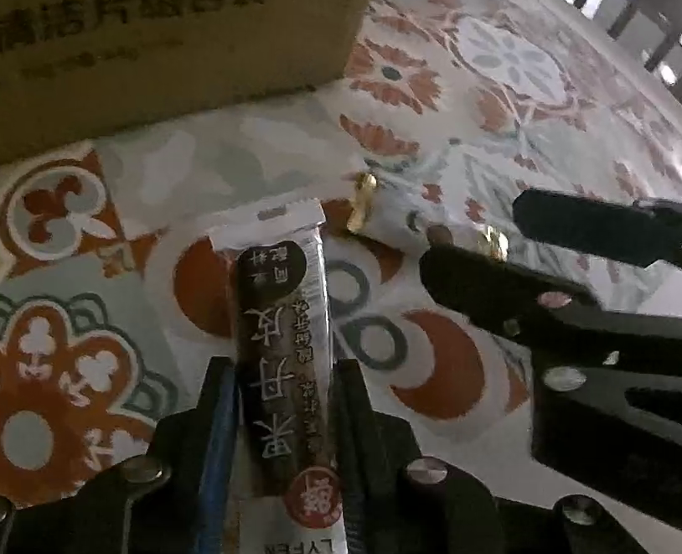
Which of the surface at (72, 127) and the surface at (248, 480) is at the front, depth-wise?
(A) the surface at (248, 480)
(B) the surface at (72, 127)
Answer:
(A)
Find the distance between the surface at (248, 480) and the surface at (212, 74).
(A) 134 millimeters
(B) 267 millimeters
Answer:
(A)
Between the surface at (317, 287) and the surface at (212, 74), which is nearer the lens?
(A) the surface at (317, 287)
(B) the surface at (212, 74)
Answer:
(A)
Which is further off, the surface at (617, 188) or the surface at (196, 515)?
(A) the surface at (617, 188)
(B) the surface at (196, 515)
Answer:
(A)
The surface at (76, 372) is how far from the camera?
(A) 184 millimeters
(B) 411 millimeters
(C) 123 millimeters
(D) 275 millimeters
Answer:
(C)
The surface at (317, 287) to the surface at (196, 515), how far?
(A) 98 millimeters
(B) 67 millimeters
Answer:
(B)
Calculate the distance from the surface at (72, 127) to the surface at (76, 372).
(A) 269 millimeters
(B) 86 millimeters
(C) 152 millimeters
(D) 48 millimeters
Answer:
(B)
